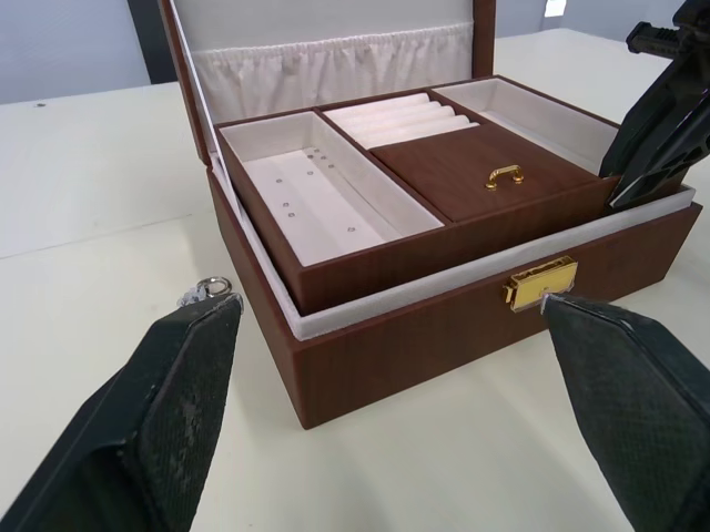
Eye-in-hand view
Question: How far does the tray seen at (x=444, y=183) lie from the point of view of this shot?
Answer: 0.212 meters

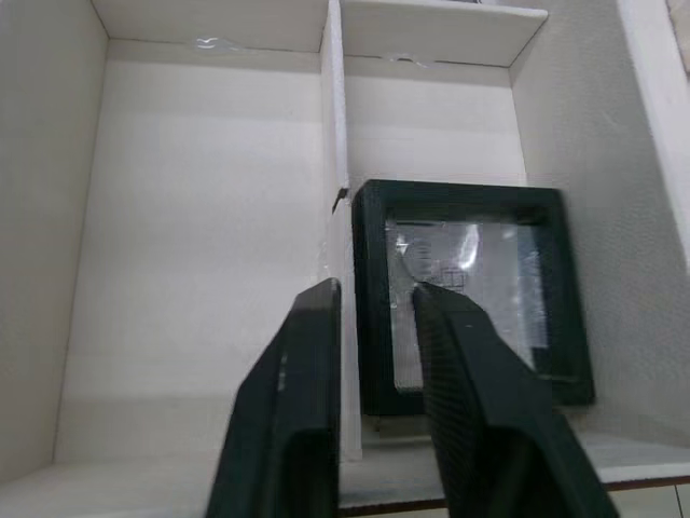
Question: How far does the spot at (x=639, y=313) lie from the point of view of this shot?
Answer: 0.114 meters

